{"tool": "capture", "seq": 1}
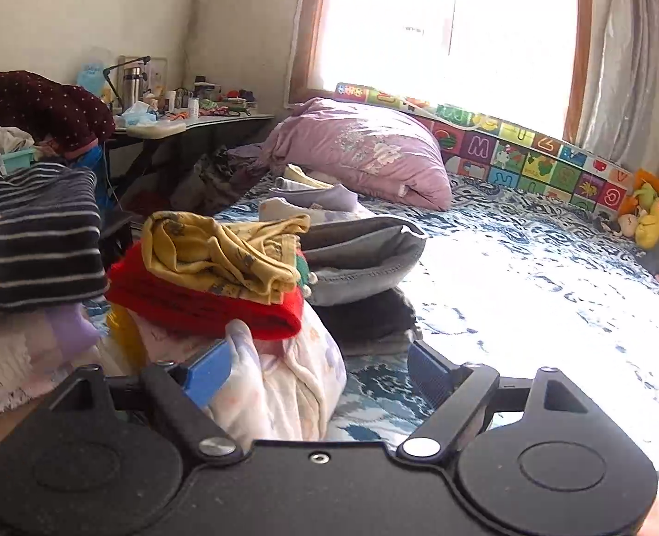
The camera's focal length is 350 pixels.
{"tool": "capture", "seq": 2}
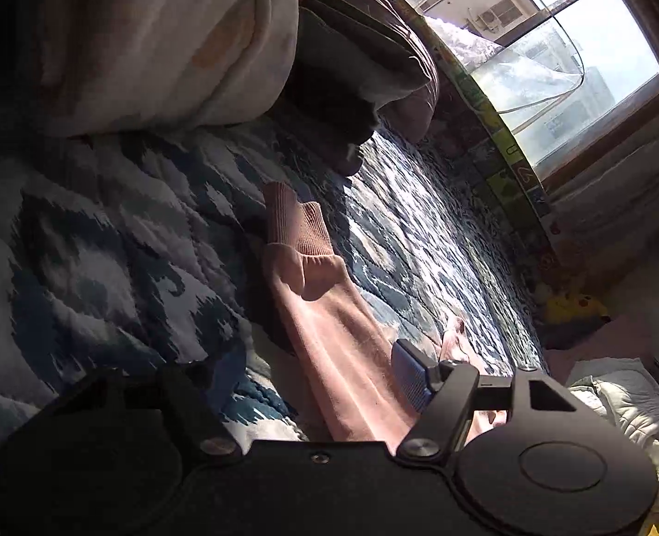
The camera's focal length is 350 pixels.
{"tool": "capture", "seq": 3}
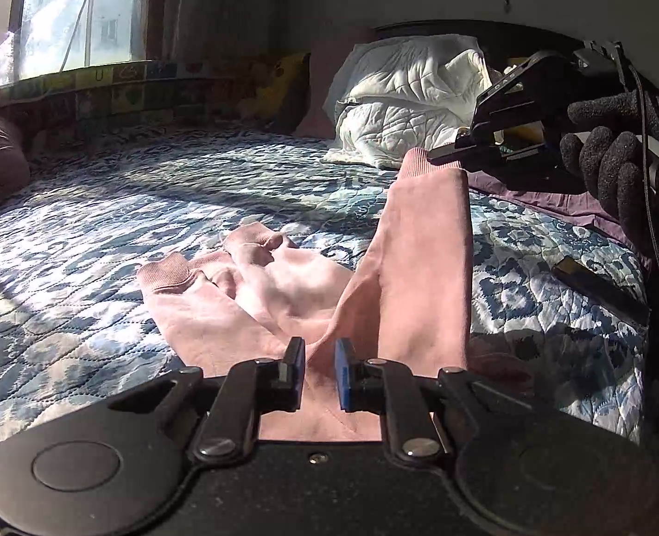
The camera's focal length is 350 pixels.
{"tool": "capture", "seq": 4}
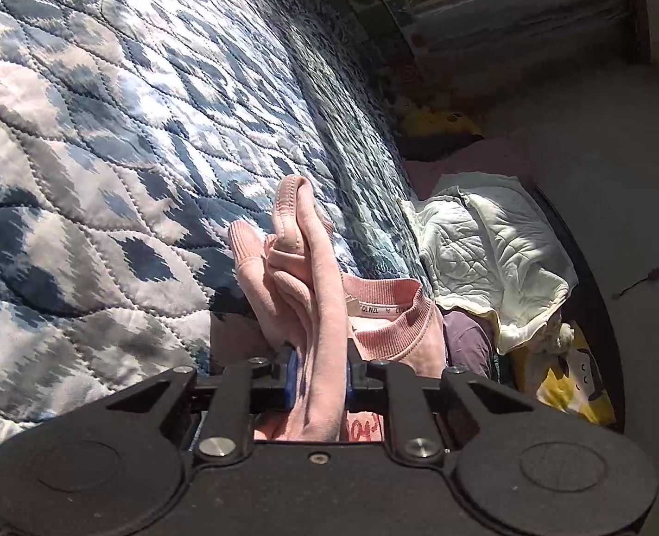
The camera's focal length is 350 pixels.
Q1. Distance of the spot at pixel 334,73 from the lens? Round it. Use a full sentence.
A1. The picture puts the spot at pixel 334,73 at a depth of 94 cm.

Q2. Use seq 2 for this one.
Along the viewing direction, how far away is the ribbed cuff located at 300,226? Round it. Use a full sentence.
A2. Measured from the camera, the ribbed cuff located at 300,226 is 22 cm away.

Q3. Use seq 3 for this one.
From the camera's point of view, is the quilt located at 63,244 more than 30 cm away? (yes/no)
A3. yes

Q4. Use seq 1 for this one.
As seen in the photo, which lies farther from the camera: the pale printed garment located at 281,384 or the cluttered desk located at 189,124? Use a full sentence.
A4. Seen from the camera, of the pale printed garment located at 281,384 and the cluttered desk located at 189,124 the further one is the cluttered desk.

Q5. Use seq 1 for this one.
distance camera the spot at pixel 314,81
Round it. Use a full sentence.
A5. Judging by eye, the spot at pixel 314,81 is 164 cm from the camera.

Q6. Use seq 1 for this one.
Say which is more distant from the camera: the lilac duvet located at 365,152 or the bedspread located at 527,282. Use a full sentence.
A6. When the lilac duvet located at 365,152 and the bedspread located at 527,282 are compared by camera distance, the farther is the lilac duvet.

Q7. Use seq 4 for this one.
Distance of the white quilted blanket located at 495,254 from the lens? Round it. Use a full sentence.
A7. The white quilted blanket located at 495,254 lies at roughly 92 cm from the camera.

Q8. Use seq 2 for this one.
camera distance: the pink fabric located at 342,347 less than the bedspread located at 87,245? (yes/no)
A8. no

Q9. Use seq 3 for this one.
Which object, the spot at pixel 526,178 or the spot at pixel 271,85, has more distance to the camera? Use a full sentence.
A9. Of the two, the spot at pixel 526,178 and the spot at pixel 271,85, the farther is the spot at pixel 271,85.

